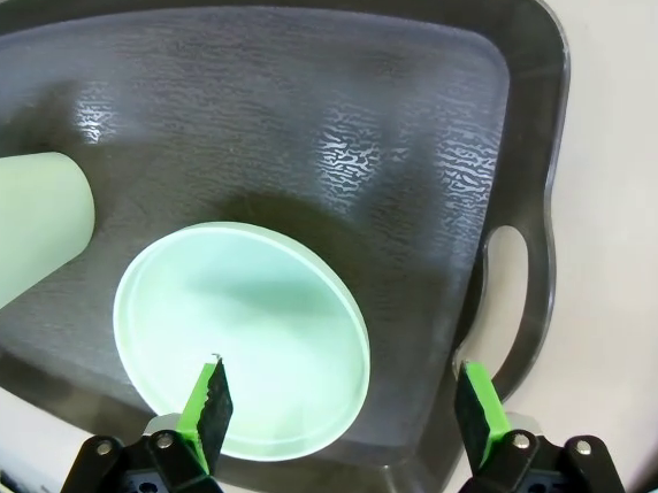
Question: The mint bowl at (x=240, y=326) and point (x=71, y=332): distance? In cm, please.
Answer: 13.9 centimeters.

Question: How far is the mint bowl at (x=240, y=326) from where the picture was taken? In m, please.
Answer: 0.206 meters.

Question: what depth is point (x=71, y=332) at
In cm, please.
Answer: 24.5 centimeters.

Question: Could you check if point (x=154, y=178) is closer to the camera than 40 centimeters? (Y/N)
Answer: Y.

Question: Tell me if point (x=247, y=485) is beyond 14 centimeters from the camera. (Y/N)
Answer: Y.

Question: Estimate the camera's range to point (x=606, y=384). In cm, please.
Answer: 20.3 centimeters.

